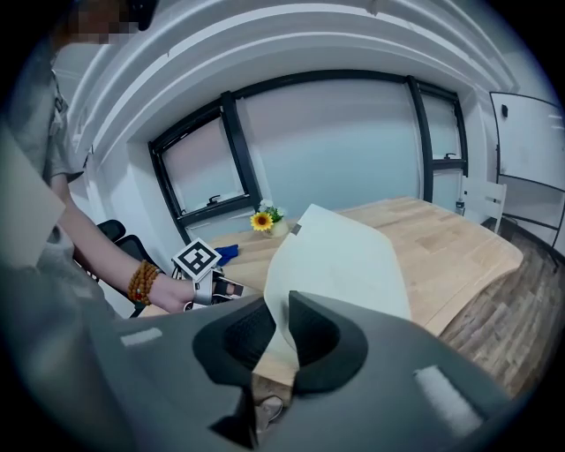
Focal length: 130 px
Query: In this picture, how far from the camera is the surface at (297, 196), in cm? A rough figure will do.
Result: about 108cm
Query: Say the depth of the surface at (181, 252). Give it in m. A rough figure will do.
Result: about 0.20m
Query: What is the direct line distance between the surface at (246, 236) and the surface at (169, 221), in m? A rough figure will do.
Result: about 0.97m
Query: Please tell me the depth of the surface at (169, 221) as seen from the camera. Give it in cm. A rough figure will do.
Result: about 108cm
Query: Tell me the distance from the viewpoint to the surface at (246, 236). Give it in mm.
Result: about 745mm
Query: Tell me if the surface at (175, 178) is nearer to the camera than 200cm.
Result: yes
